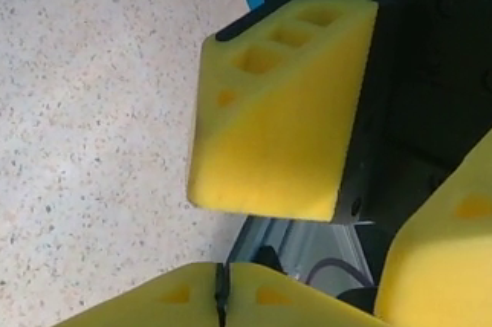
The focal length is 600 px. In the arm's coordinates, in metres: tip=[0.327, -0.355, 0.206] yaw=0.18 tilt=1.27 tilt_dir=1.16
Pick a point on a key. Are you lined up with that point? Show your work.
Key: pixel (219, 297)
Spot straight below the gripper: (223, 297)
Offset right in the picture: about -0.015 m
Offset up in the picture: about -0.001 m
Picture right, in the arm's axes = (cos(yaw), sin(yaw)) = (cos(0.18), sin(0.18)) = (0.984, 0.179)
Picture up, in the arm's axes = (-sin(yaw), cos(yaw)) = (-0.179, 0.984)
Move = offset right * picture right + offset up * picture up = -0.015 * (0.984, 0.179) + (-0.001) * (-0.179, 0.984) = (-0.015, -0.004) m
Goal = tip + move = (0.327, -0.355) + (-0.015, -0.004) = (0.312, -0.359) m
Length of the move = sqrt((-0.015)^2 + (-0.004)^2) = 0.016 m
Lined up (within 0.02 m)? 0.016 < 0.02, so yes
